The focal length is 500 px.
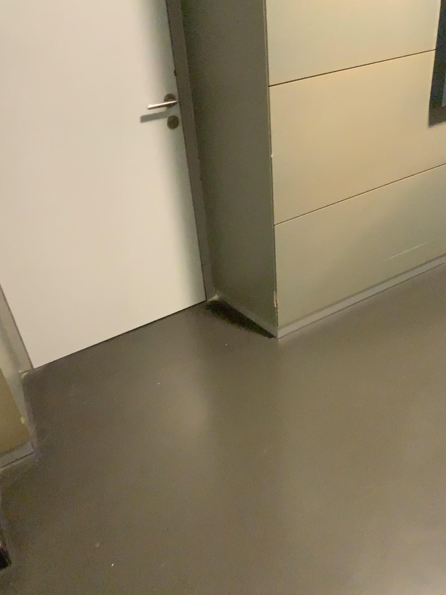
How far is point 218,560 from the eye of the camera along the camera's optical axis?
1.43m

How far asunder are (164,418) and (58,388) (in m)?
0.53

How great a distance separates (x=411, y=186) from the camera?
2.27 metres

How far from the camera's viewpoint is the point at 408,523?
1.48m

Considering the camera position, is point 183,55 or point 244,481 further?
point 183,55

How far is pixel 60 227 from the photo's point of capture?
6.65 ft

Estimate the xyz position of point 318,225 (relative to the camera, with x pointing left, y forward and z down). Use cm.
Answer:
(-40, 209, -28)

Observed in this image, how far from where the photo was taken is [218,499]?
5.26ft

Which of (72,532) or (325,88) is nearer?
(72,532)

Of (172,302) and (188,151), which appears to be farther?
(172,302)

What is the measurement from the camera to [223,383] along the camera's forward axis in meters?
2.07

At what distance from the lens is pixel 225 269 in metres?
2.37

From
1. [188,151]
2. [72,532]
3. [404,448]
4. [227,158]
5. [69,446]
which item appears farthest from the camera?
[188,151]

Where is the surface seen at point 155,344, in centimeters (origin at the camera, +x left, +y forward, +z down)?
(31, 233, 25)

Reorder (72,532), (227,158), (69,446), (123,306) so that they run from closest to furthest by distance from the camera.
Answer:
(72,532) → (69,446) → (227,158) → (123,306)

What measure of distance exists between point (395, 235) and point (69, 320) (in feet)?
5.14

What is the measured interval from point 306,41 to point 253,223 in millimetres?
678

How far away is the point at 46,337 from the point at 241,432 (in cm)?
98

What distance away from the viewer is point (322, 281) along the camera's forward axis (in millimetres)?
2260

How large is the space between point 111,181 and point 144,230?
0.91 ft

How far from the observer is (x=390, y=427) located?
5.86ft

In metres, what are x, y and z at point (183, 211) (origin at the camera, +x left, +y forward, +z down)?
(0.18, 2.31, -0.37)

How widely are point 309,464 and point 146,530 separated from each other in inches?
22.4
